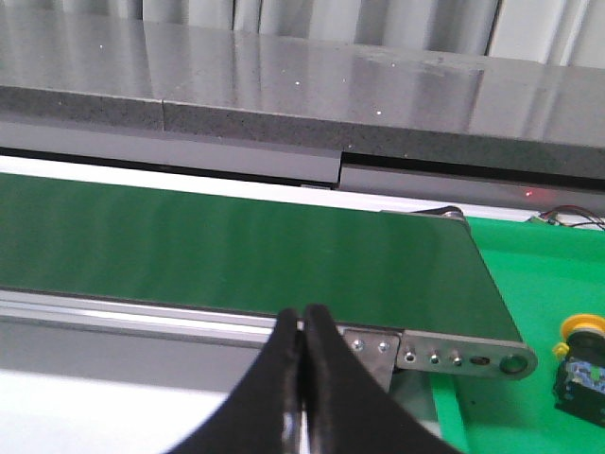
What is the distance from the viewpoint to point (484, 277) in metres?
0.34

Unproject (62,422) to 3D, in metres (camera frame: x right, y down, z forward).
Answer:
(-0.145, 0.126, 0.287)

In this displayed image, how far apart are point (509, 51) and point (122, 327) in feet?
3.55

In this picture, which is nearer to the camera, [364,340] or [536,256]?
[364,340]

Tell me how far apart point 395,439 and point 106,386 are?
11.80 inches

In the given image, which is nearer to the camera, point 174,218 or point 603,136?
point 174,218

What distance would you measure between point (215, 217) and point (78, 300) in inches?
4.95

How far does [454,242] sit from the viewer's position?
0.38 metres

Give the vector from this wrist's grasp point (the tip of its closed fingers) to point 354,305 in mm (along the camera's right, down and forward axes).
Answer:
(33, 25, 181)

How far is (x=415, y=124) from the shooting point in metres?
0.56

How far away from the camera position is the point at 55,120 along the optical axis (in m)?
0.58

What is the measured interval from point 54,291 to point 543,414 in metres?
0.33

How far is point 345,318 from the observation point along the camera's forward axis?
0.937 feet

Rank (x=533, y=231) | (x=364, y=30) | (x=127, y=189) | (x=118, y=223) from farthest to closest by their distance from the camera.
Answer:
1. (x=364, y=30)
2. (x=533, y=231)
3. (x=127, y=189)
4. (x=118, y=223)

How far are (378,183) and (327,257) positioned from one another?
28.1cm

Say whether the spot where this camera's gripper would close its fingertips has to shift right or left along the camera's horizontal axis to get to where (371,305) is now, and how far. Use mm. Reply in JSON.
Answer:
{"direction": "right", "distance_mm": 43}

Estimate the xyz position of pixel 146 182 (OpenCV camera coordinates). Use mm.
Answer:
(-187, -42, 572)

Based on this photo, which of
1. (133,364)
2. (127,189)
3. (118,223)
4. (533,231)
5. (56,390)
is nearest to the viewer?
(56,390)

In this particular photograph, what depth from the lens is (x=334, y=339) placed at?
0.311ft

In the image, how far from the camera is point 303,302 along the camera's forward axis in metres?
0.30

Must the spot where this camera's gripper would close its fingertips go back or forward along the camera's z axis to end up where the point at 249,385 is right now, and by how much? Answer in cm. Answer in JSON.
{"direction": "back", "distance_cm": 3.8}

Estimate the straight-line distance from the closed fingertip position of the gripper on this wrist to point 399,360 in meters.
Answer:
0.18

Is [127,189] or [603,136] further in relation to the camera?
[603,136]

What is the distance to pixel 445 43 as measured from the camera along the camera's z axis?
1.10 m

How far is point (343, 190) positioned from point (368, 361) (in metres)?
0.34

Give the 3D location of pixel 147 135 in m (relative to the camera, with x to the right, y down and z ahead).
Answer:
(-0.190, -0.101, 0.585)

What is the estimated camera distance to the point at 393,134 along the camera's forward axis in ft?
1.80
